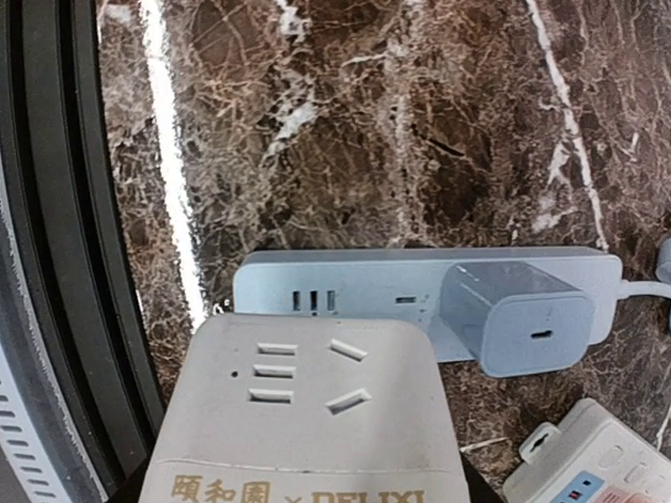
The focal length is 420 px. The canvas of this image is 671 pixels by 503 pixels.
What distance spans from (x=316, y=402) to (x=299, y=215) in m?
0.109

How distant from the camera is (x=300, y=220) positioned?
0.175 m

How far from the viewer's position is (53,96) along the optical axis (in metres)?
0.149

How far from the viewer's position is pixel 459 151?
0.572ft

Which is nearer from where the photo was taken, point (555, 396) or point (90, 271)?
point (90, 271)

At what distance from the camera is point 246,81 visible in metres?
0.159

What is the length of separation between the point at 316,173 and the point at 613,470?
9.65 inches

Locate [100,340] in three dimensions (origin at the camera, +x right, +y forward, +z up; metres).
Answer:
(-0.112, 0.178, -0.043)

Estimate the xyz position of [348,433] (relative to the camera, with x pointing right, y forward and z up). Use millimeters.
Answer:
(3, 69, -32)

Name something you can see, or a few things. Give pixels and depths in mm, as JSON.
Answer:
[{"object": "blue charger block", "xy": [519, 317], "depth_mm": 118}, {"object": "white square plug adapter", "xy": [305, 424], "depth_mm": 70}, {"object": "pale blue power strip", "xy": [364, 290], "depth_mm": 156}]

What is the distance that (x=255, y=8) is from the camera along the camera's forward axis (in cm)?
15.2

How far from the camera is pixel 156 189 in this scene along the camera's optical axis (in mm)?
165

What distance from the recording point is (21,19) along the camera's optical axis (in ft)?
0.450

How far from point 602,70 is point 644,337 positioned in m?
0.158

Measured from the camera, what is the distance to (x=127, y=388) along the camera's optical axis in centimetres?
18.5

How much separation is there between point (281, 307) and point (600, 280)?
0.461 feet

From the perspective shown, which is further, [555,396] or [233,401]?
[555,396]

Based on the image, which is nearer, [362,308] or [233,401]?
[233,401]
